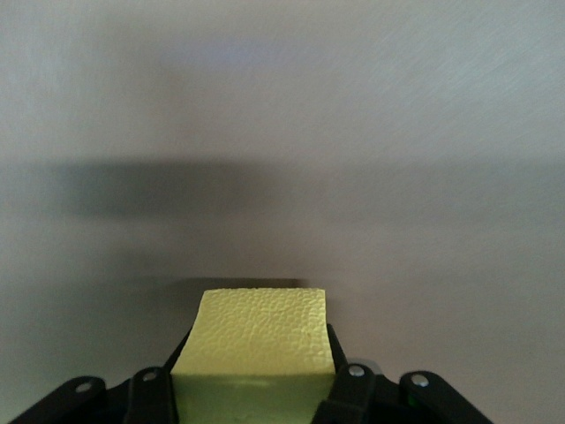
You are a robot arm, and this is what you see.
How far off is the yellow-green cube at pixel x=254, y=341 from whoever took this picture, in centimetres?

Roughly 12.3 cm from the viewpoint.

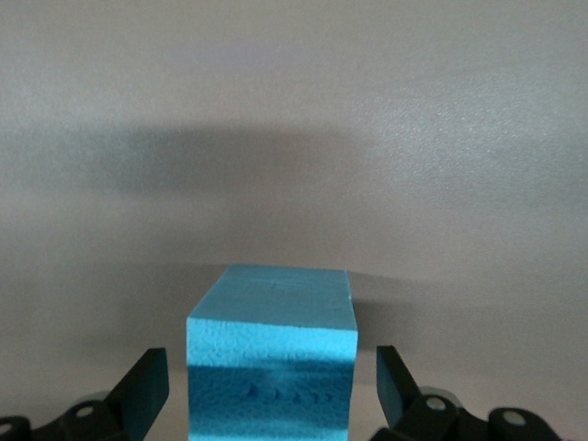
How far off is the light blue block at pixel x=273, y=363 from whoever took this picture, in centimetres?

Roughly 12.4 cm from the viewpoint.

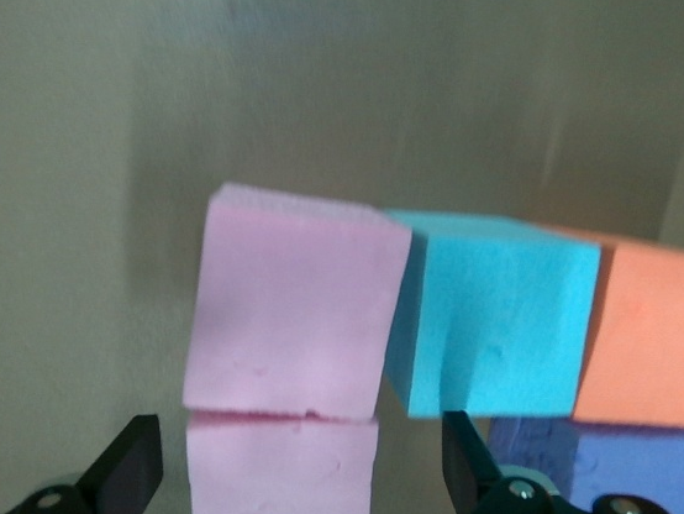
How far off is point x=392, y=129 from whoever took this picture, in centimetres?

Roughly 19.5 cm from the viewpoint.

